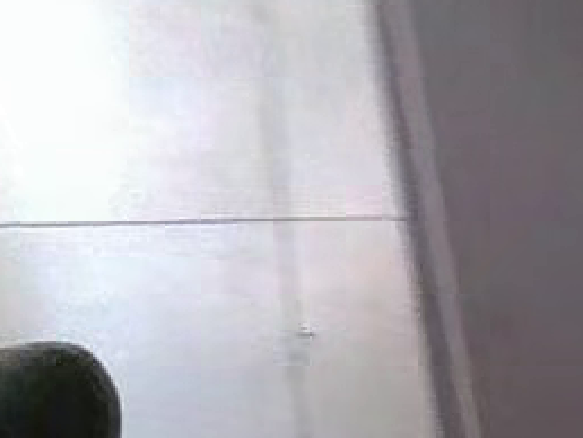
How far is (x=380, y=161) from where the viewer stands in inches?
35.00

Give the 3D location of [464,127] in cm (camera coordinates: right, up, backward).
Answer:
(17.1, 9.0, -91.6)

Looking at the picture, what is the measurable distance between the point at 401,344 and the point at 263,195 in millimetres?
190

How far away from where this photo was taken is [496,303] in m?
0.818

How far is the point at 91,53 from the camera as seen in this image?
931 mm

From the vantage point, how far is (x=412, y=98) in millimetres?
931

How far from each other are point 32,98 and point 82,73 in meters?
0.053

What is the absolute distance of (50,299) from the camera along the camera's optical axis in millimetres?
793

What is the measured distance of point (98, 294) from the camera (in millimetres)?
796

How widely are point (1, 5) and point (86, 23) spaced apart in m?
0.085

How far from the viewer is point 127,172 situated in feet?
2.834

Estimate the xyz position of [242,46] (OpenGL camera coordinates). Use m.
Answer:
(-0.048, 0.171, -0.949)

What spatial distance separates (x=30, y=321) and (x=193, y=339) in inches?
5.40

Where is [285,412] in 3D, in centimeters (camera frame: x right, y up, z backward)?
(-0.5, -16.0, -74.9)

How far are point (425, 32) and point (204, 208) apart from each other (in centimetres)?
31.2

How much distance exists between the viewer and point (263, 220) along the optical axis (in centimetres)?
84.4

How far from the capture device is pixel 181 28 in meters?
0.954

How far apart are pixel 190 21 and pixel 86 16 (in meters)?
0.102
